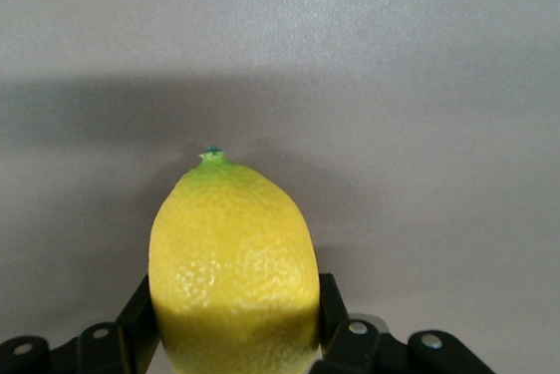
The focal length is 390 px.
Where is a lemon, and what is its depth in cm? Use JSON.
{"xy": [233, 271], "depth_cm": 11.5}
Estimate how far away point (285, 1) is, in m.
0.149
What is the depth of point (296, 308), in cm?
12.0
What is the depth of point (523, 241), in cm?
18.0
